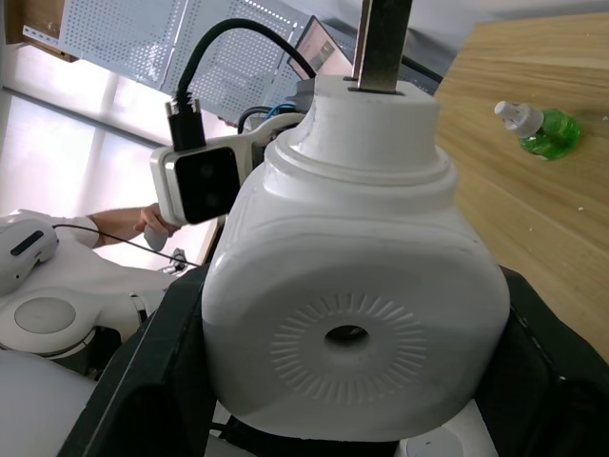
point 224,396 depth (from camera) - 3 in
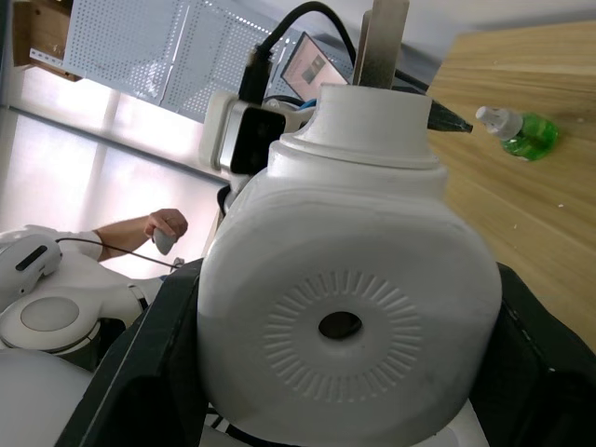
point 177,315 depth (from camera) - 3 in
